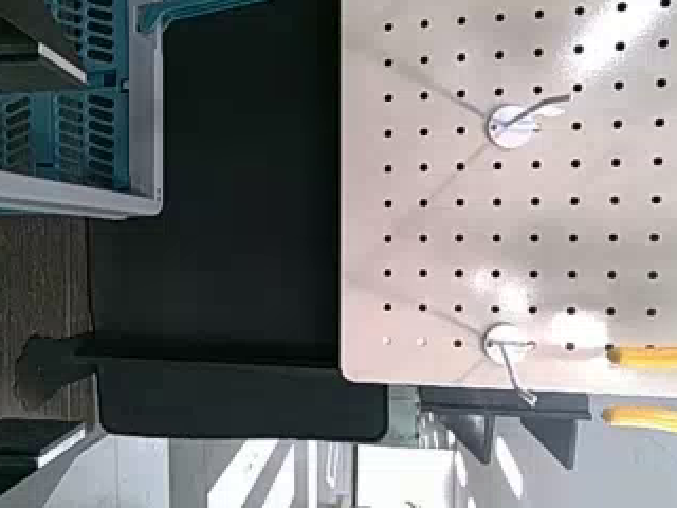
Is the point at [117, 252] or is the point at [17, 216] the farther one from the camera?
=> the point at [117, 252]
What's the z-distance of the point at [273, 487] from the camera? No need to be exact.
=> roughly 2.29 m
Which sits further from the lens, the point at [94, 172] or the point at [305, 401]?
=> the point at [305, 401]
